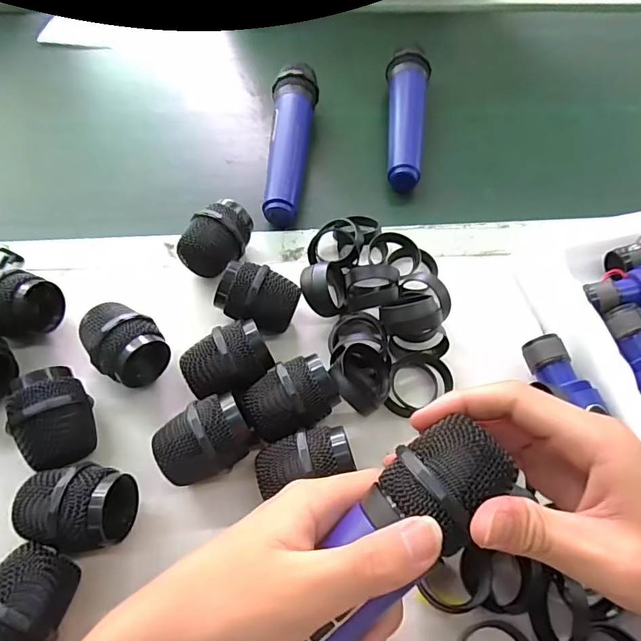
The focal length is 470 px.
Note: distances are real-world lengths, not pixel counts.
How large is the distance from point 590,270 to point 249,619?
14.34 inches

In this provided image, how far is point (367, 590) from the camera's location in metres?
0.169

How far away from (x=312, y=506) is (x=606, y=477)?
0.400 ft

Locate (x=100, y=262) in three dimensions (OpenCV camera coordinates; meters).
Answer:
(-0.188, -0.049, 0.398)

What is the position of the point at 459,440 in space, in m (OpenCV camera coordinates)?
(0.059, 0.051, 0.199)

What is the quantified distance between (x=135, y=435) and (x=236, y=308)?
0.113 meters

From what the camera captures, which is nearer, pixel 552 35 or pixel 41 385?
pixel 41 385

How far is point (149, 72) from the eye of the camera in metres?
0.608

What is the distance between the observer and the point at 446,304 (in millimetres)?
349

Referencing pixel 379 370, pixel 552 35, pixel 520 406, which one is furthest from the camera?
pixel 552 35

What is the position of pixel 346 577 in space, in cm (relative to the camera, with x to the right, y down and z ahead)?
(0.9, 9.3, 16.9)

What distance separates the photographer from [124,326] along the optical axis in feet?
1.043

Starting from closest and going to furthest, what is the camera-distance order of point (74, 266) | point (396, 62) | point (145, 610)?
point (145, 610) < point (74, 266) < point (396, 62)

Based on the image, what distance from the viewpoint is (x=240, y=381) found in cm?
30.7

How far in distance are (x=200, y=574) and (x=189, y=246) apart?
0.812 ft

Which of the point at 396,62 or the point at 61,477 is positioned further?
the point at 396,62

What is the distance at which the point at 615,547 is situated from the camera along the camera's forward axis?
0.578ft

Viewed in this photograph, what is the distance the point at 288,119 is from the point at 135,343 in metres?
0.281

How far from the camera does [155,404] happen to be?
0.340 meters

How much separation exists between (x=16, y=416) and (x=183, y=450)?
0.105 m

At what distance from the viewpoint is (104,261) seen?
0.398 meters

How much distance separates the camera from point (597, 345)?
0.335 metres
